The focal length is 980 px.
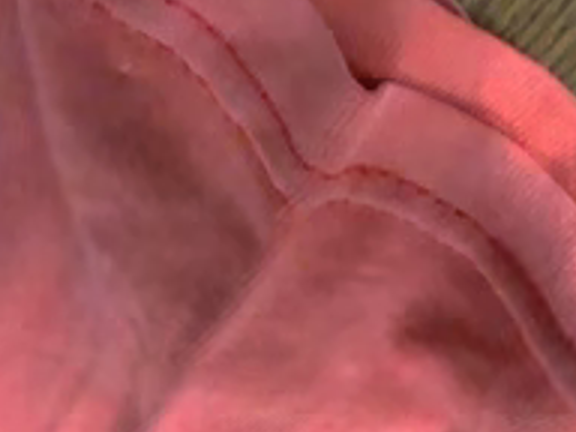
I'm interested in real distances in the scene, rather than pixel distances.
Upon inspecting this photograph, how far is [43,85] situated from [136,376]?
0.051 metres

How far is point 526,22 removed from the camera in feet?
0.398

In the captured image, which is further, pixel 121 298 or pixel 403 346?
pixel 121 298

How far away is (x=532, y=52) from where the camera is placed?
122 mm

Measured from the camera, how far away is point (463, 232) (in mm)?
131

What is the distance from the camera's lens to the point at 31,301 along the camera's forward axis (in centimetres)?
17.8

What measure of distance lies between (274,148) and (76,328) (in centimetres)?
5.7

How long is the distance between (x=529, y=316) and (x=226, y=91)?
5.2 centimetres

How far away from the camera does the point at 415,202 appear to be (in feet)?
0.432

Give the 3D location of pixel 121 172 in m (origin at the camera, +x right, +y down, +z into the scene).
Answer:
(-0.023, -0.006, 0.153)

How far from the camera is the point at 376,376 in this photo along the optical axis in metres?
0.148

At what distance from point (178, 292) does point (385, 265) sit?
0.036 meters

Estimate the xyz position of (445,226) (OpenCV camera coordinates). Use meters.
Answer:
(0.022, 0.001, 0.131)

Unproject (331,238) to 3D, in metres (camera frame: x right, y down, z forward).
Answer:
(0.007, 0.003, 0.140)

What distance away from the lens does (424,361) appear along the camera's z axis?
5.65 inches

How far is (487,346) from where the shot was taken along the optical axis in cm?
13.7

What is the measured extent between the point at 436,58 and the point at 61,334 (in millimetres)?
88

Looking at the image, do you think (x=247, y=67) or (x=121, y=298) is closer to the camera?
(x=247, y=67)

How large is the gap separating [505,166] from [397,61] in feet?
0.064

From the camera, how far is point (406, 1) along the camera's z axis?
0.406 feet
